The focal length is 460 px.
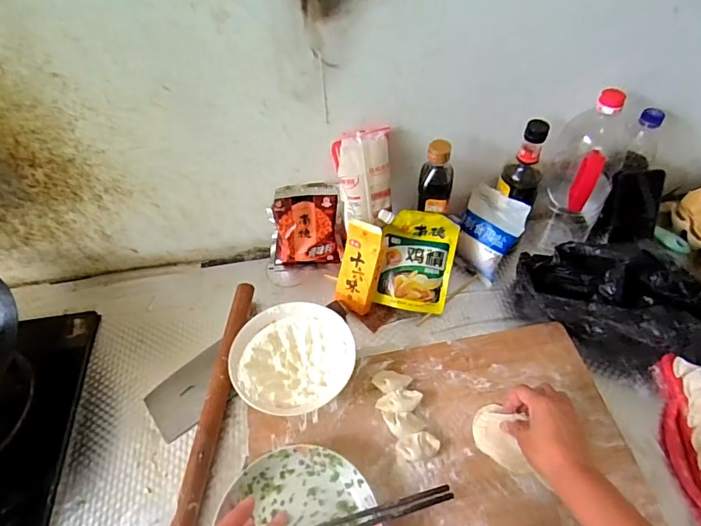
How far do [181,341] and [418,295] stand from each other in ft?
1.291

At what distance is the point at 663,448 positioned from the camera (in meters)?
0.614

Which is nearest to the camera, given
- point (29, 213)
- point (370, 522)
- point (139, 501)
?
point (370, 522)

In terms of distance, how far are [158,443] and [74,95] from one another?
47.8 centimetres

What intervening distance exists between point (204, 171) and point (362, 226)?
0.843 feet

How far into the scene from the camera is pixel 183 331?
76.7 cm

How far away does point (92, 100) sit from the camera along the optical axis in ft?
1.970

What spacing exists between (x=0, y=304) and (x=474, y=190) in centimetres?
72.6

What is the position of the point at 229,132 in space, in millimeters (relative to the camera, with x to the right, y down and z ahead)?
(-175, -189, 669)

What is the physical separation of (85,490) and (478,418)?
534 millimetres

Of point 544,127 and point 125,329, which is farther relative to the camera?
point 125,329

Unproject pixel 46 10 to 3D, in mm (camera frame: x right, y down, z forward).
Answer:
(-334, -277, 509)

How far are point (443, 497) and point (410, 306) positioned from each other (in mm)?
302

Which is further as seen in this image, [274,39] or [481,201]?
[481,201]

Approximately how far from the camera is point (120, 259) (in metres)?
0.834

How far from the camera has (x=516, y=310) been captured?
0.771 meters

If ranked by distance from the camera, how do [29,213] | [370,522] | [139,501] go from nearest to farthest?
[370,522] < [139,501] < [29,213]

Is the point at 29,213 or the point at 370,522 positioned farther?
the point at 29,213

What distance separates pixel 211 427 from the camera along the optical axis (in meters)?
0.635

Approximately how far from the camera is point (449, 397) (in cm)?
64.6

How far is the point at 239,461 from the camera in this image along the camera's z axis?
0.626 meters

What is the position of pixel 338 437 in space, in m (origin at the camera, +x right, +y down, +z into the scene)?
(-0.017, 0.236, 0.622)

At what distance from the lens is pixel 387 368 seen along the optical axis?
673 mm
